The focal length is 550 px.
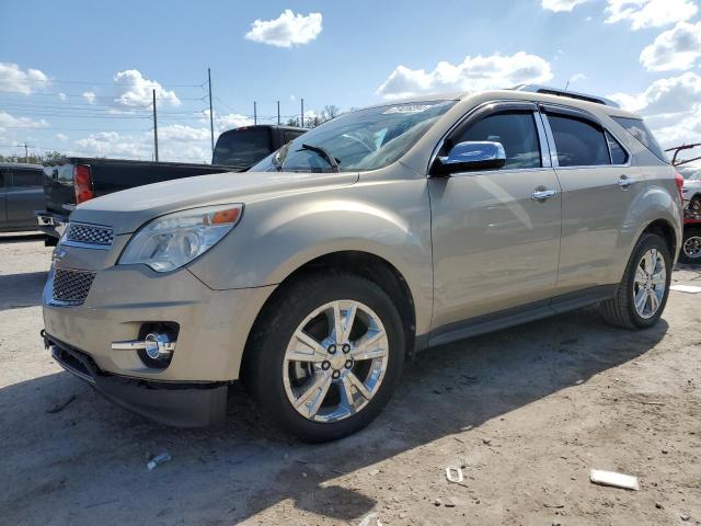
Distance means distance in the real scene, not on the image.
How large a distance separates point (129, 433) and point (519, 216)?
8.52 ft

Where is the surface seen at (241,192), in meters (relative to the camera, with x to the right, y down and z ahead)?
(-0.52, -0.34, 2.62)

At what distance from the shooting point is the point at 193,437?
112 inches

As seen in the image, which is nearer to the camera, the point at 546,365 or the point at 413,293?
the point at 413,293

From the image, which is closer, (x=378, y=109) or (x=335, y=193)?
(x=335, y=193)

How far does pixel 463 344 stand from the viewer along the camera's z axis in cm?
433

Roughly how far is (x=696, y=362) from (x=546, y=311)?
48.0 inches

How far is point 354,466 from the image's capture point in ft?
8.39

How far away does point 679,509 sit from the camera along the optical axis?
2.24 metres

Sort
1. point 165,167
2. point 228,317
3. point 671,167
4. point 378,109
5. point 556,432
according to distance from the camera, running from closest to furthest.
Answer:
point 228,317
point 556,432
point 378,109
point 671,167
point 165,167

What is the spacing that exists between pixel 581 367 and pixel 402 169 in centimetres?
203

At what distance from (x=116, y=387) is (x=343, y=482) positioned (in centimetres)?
110

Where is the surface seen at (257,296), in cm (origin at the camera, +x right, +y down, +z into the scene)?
(-41, 15, 242)

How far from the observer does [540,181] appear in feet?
11.8

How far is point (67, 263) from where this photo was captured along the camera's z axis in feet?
8.77

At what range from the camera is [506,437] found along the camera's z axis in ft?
9.31

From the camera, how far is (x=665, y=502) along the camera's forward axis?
2.28 meters

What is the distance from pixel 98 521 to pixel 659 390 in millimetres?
3248

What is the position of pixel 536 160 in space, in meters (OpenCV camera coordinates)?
(1.26, -0.70, 3.71)

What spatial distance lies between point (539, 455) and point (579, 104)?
9.25 feet

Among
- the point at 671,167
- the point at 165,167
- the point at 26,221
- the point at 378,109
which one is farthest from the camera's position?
the point at 26,221

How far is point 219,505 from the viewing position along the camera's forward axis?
227 cm

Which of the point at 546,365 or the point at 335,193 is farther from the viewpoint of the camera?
the point at 546,365
